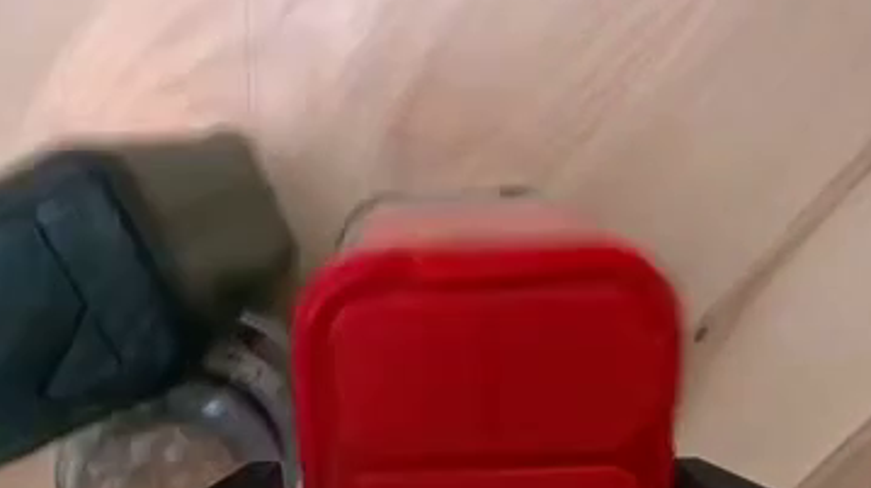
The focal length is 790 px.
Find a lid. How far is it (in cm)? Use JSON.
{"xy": [488, 353], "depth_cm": 9.3}
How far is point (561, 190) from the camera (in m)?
0.166
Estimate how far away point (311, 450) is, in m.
0.099
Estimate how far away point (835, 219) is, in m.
0.167
